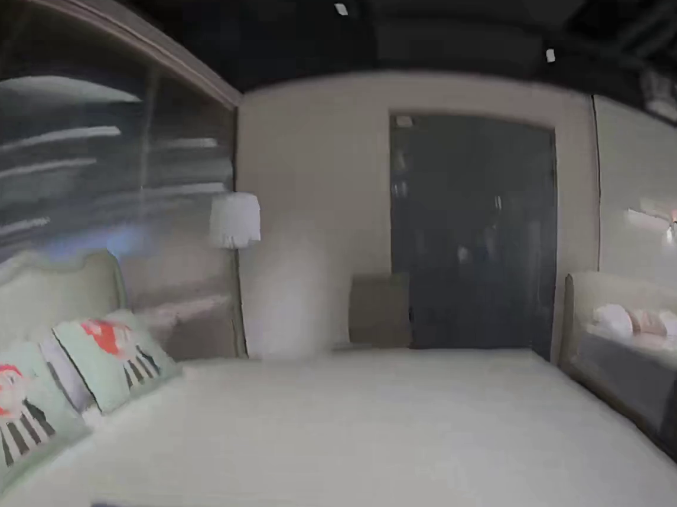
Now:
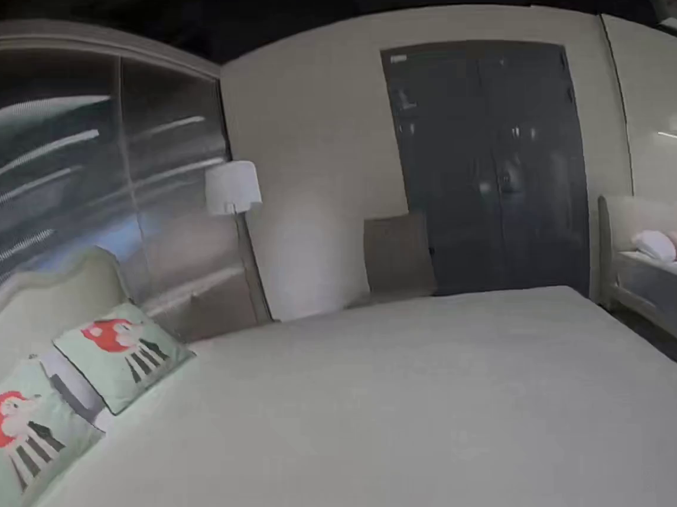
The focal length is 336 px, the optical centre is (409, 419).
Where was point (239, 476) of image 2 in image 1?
[254, 476]
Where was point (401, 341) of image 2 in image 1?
[389, 385]
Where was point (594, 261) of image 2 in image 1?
[556, 334]
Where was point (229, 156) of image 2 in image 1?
[233, 186]
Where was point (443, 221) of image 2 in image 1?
[423, 283]
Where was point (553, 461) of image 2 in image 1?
[523, 477]
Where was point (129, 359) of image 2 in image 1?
[125, 364]
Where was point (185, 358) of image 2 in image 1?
[174, 374]
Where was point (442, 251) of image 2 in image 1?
[418, 312]
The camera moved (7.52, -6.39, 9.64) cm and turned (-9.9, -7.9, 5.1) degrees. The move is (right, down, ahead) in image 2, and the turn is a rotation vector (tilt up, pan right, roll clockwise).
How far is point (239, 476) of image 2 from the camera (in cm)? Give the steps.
In image 1: (254, 476)
Lens distortion: too large to triangulate
Depth by eye ~ 45.5 cm
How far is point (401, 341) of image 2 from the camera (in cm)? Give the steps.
In image 1: (389, 385)
Lens distortion: small
Corrected for the turn = (389, 385) rotated by (9.9, 7.9, -5.1) degrees = (430, 325)
Parallax in x = 430 - 401 = 29 px
Pixels from centre = 430 - 409 = 21 px
Depth = (focal length * move right - pixels from centre * move ahead) / parallax = (336 * 7.52 - 21 * 9.64) / 29 = (2526.72 - 202.44) / 29 = 2324.28 / 29 = 80.1 cm
